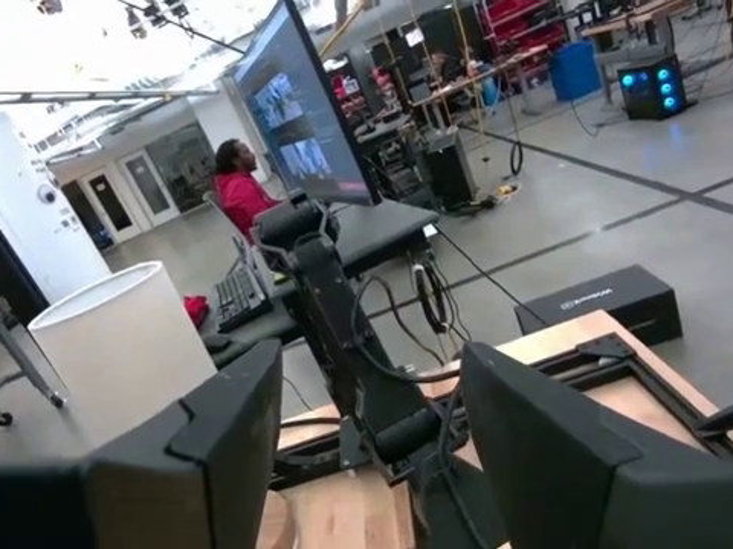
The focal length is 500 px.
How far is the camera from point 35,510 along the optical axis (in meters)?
0.033

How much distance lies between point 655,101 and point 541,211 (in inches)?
67.88

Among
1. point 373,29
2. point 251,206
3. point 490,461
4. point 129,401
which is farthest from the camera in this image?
point 373,29

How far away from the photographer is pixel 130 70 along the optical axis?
455.1 centimetres

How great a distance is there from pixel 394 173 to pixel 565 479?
15.909 ft

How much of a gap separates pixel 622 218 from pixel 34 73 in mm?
4363

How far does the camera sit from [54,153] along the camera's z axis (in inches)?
174.70

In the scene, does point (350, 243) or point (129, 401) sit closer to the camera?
point (129, 401)

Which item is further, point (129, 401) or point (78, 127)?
point (78, 127)

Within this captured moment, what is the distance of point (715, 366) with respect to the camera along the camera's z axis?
1.836 meters

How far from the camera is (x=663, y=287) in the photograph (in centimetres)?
193.5

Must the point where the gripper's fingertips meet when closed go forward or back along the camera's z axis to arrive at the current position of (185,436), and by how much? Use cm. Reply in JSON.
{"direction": "back", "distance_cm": 4.7}

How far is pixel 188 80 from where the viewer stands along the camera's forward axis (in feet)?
15.882

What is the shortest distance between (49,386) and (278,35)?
3.777m

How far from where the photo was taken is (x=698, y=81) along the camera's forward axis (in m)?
4.687

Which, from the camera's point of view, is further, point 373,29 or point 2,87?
point 373,29

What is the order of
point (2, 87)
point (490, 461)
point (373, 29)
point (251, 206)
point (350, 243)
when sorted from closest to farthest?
point (490, 461), point (350, 243), point (251, 206), point (2, 87), point (373, 29)

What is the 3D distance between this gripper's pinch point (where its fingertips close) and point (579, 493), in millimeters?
51

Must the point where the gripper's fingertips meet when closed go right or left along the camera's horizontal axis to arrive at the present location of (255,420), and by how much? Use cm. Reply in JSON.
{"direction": "left", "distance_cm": 2.0}

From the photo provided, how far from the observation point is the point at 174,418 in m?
0.068

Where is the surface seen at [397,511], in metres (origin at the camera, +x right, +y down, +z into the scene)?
(0.039, 0.308, 0.644)

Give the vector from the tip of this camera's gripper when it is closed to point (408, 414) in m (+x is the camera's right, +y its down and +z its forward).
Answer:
(0.037, 0.113, 0.360)

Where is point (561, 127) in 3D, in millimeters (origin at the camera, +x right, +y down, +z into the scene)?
(2041, -1556, 5399)

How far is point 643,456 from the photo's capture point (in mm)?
61

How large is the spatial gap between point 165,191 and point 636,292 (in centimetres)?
435.3

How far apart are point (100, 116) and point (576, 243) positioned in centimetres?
431.4

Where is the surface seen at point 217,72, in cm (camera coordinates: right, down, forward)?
(-153.0, -207.5, 495.7)
